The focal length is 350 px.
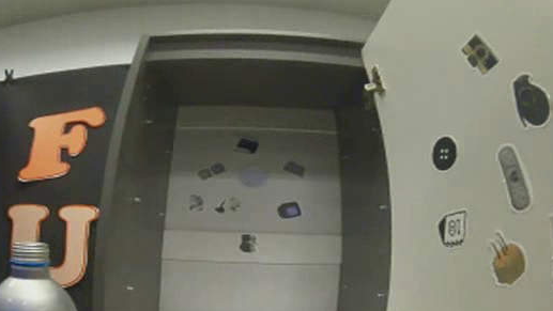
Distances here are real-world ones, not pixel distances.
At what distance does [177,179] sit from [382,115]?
18.06 inches

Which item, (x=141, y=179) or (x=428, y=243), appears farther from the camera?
(x=141, y=179)

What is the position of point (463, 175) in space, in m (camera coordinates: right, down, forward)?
(0.176, 0.012, 0.284)

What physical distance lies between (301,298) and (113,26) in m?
2.02

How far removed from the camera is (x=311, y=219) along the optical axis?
0.72 m

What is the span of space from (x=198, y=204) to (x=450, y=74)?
1.866 ft

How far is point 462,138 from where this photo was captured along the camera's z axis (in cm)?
29.1

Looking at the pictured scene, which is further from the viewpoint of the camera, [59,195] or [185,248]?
[59,195]

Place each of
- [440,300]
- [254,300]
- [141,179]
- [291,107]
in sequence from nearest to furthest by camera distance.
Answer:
[440,300] → [141,179] → [254,300] → [291,107]

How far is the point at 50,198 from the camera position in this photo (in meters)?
0.84

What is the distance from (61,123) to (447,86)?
42.36 inches

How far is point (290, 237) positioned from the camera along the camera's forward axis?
2.302 feet

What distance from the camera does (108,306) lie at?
34.5cm

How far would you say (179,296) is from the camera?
24.39 inches

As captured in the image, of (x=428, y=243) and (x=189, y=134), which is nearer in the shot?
(x=428, y=243)

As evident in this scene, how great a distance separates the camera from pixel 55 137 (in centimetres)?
92.6

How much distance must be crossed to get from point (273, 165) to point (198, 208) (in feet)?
0.66

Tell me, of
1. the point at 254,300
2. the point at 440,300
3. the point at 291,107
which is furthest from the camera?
the point at 291,107

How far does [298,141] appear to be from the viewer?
79.6cm

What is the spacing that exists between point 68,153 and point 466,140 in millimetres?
1022

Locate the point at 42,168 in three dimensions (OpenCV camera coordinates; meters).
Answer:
(-0.713, 0.013, 0.871)

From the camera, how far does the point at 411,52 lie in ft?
1.29

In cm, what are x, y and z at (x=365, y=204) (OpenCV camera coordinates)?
(16.0, 9.2, 58.6)
